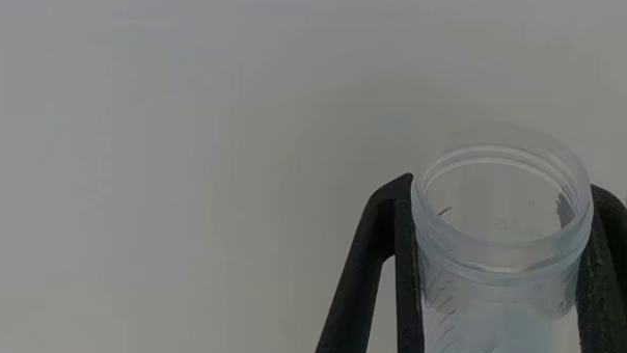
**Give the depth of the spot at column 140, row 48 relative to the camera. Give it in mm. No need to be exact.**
276 millimetres.

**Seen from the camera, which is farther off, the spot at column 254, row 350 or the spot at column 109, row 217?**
The spot at column 254, row 350.

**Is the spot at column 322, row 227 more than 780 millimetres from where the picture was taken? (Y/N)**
N.

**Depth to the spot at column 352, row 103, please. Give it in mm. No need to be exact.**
331 millimetres.

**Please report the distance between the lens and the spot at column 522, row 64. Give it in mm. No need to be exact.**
367 millimetres.

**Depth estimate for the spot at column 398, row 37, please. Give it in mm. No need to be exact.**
325 millimetres.

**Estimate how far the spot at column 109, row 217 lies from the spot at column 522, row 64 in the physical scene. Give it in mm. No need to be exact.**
227 millimetres.

